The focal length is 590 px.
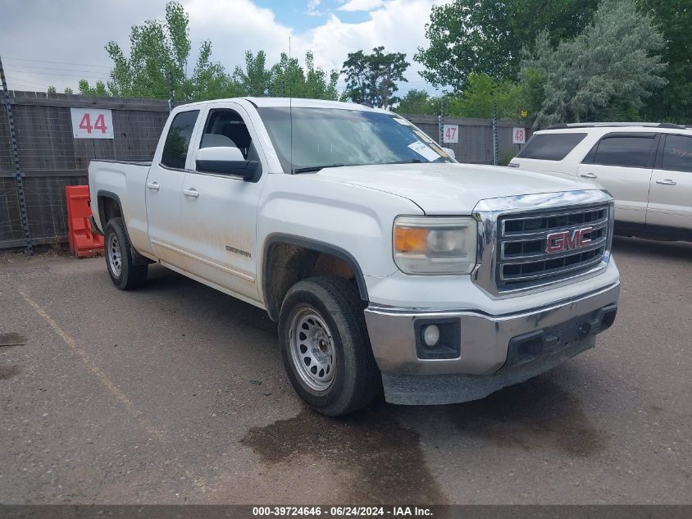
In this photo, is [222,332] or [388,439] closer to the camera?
[388,439]

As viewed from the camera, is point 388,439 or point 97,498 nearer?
point 97,498

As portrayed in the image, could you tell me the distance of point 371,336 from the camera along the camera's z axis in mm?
3240

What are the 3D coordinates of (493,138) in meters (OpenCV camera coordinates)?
(4.11, -3.37, 16.43)

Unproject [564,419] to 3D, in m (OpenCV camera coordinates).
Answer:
(1.40, 1.02, 3.79)

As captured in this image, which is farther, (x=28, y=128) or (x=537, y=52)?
(x=537, y=52)

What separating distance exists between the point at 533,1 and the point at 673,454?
1306 inches

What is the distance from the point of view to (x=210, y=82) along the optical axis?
25.1 m

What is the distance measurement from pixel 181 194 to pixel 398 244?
269 centimetres

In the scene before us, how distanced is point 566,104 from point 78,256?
669 inches

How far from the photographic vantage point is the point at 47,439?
3554 mm

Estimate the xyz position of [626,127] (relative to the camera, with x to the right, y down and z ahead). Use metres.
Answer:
(4.33, -2.03, 9.12)

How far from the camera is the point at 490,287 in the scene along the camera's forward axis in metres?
3.21

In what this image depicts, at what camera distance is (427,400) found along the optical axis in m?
3.32

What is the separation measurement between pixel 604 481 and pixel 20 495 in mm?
3009

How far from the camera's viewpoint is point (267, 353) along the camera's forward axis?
4.98 m

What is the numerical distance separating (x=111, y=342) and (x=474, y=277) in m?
3.52

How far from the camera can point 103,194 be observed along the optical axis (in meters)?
6.88

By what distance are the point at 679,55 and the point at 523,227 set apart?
96.3 feet

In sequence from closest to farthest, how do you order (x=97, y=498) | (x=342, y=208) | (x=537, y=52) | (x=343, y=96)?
(x=97, y=498), (x=342, y=208), (x=343, y=96), (x=537, y=52)

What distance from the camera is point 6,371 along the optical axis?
4603mm

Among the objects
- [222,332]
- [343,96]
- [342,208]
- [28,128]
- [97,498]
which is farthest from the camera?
[343,96]

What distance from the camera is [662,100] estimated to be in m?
27.2
